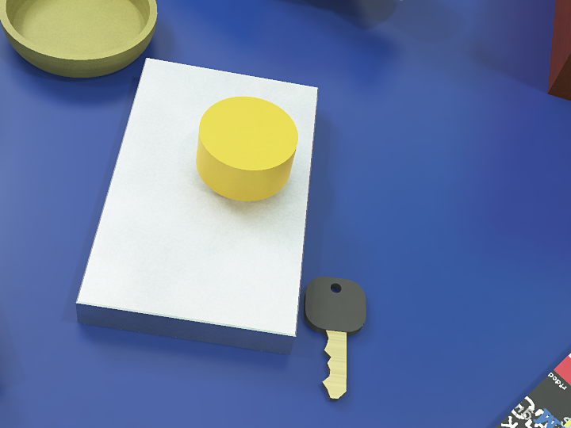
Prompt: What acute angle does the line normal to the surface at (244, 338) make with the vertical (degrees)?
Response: ~90 degrees

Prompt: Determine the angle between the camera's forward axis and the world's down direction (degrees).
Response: ~38 degrees

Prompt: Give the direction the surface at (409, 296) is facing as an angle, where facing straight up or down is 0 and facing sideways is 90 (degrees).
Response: ~0 degrees

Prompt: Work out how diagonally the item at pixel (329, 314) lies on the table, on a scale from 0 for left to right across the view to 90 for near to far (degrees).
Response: ~87 degrees

